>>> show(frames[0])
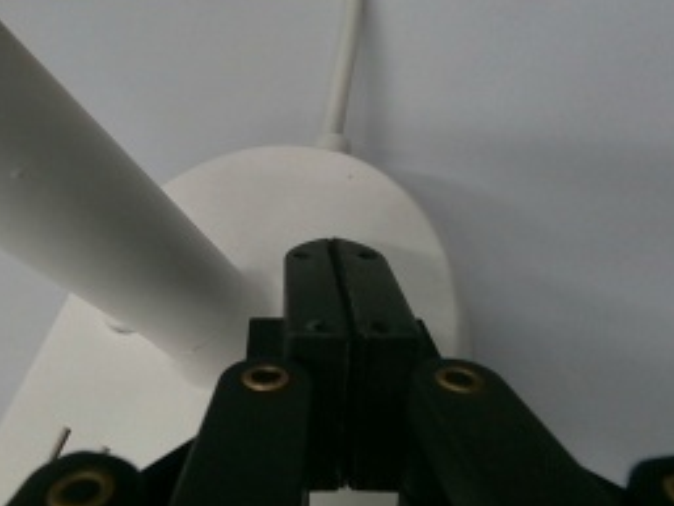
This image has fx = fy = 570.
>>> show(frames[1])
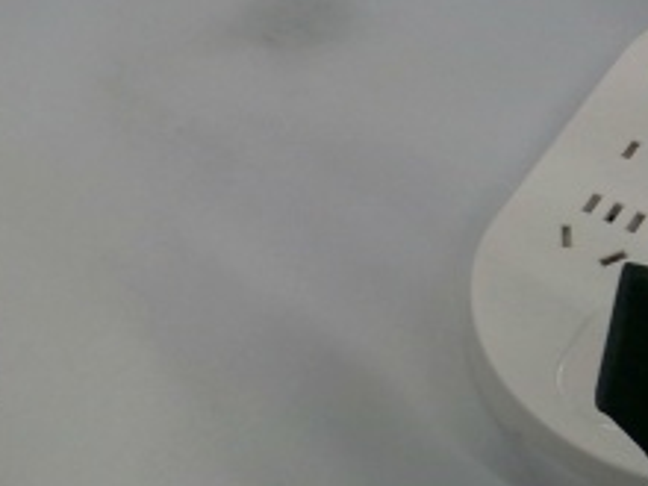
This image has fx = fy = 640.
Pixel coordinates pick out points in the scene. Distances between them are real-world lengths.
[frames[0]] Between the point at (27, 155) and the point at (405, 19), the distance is 15.9 cm.
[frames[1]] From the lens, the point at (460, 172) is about 25.3 cm away.
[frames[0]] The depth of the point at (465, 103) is 17.1 cm.
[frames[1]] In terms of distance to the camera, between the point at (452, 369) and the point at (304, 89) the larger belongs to the point at (304, 89).
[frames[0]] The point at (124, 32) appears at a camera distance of 24.2 cm.
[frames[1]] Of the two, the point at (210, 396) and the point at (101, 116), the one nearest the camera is the point at (210, 396).
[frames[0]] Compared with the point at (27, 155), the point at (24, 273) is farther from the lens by 13.0 cm.
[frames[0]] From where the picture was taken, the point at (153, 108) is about 21.2 cm away.
